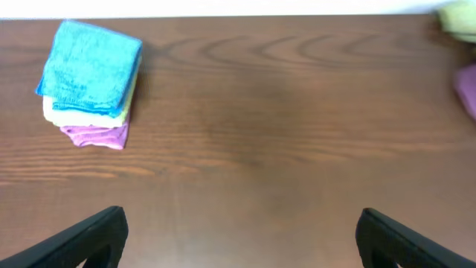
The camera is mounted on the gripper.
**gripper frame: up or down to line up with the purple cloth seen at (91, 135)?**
Down.

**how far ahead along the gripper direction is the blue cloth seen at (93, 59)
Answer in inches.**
12.1 in.

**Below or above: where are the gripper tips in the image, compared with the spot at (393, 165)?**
Below.

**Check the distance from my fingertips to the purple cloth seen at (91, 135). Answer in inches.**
14.8 in.

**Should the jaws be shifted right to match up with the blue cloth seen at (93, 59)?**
No.

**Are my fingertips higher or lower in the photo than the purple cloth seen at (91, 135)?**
Lower.

